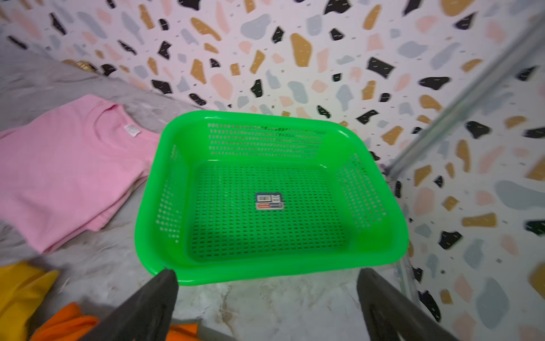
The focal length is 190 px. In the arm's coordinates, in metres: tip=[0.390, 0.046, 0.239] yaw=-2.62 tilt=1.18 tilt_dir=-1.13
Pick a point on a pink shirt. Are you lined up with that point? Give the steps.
Pink shirt: at (74, 162)
Spot straight below the gripper: (238, 321)
Error right in the picture ≈ -0.307 m
Error up in the picture ≈ 0.197 m
Picture right, in the arm's axes = (cos(yaw), sin(yaw)) = (cos(-2.62), sin(-2.62)) = (-0.867, -0.498)
Picture up, in the arm's axes = (-sin(yaw), cos(yaw)) = (0.498, -0.867)
Move = error right * picture right + error up * picture up = -0.307 * (-0.867, -0.498) + 0.197 * (0.498, -0.867) = (0.364, -0.018) m
Target = tip + move = (0.390, 0.046) + (0.364, -0.018) = (0.754, 0.028) m
Distance to move = sqrt(0.364^2 + (-0.018)^2) = 0.364 m
Lined up (within 0.02 m)? 0.364 >= 0.02, so no
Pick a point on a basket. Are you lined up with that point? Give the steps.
Basket: at (269, 198)
Spot straight below the gripper: (238, 321)
Error right in the picture ≈ 0.041 m
Error up in the picture ≈ 0.184 m
Picture right, in the arm's axes = (cos(yaw), sin(yaw)) = (cos(-2.62), sin(-2.62)) = (-0.867, -0.498)
Picture up, in the arm's axes = (-sin(yaw), cos(yaw)) = (0.498, -0.867)
Move = error right * picture right + error up * picture up = 0.041 * (-0.867, -0.498) + 0.184 * (0.498, -0.867) = (0.056, -0.180) m
Target = tip + move = (0.390, 0.046) + (0.056, -0.180) = (0.446, -0.134) m
Distance to move = sqrt(0.056^2 + (-0.180)^2) = 0.189 m
Lined up (within 0.02 m)? 0.189 >= 0.02, so no
